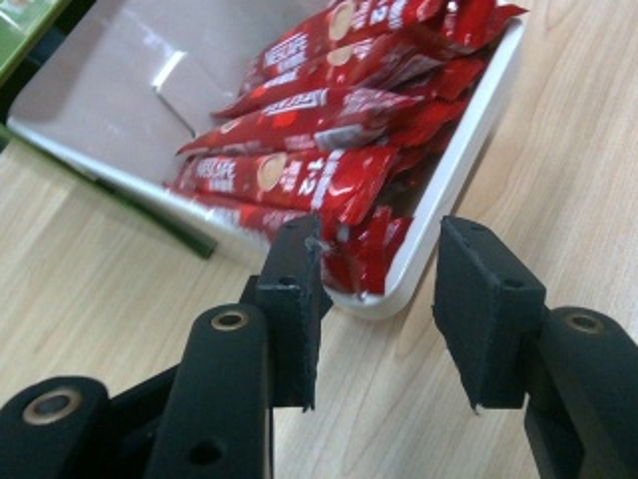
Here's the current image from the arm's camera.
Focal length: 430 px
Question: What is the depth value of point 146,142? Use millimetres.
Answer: 218

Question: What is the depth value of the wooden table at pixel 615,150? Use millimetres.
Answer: 178

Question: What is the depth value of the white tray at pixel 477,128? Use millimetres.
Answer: 151

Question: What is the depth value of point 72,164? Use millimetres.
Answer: 163

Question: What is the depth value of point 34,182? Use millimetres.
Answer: 395

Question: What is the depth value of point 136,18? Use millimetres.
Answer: 201

